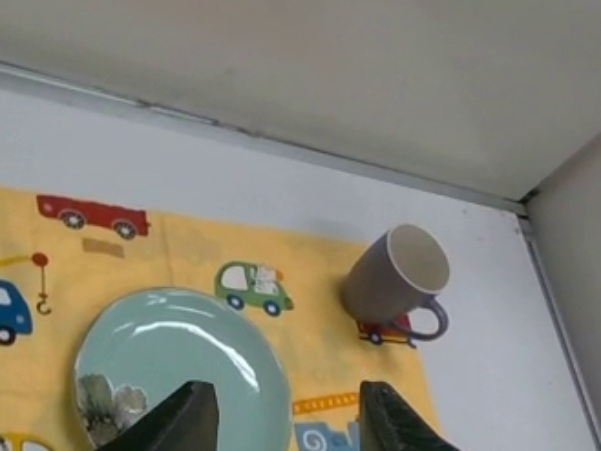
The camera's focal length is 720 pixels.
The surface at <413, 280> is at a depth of seventy-three centimetres.
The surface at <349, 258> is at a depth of eighty-two centimetres.
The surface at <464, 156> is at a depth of ninety-nine centimetres.
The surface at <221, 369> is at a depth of sixty-four centimetres.
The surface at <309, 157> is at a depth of eighty-eight centimetres.
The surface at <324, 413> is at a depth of sixty-eight centimetres.
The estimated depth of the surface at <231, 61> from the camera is seventy-seven centimetres.
